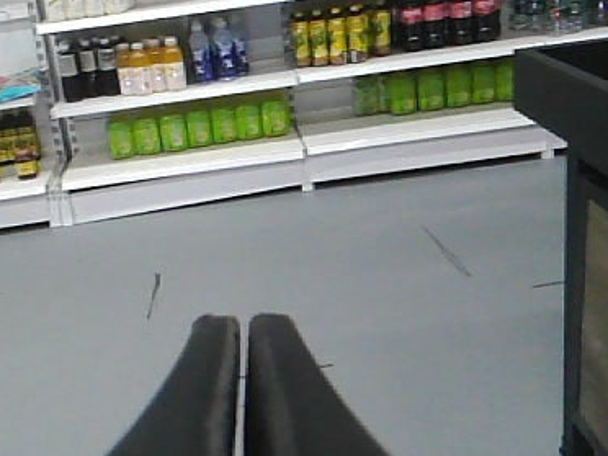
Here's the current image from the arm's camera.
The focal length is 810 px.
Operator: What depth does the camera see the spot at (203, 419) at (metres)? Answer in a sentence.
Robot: The spot at (203, 419) sits 0.087 metres from the camera.
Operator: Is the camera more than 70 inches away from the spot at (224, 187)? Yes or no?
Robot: yes
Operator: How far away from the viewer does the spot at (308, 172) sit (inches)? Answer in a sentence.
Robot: The distance between the lens and the spot at (308, 172) is 115.4 inches.
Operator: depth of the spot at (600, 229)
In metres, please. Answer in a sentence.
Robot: Relative to the camera, the spot at (600, 229) sits at a depth of 1.259 metres.
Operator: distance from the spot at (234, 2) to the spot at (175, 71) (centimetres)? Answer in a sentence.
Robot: Measured in 3D, the distance from the spot at (234, 2) to the spot at (175, 71) is 31.7 centimetres.
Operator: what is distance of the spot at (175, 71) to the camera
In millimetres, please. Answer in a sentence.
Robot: From the lens, the spot at (175, 71) is about 2803 millimetres away.
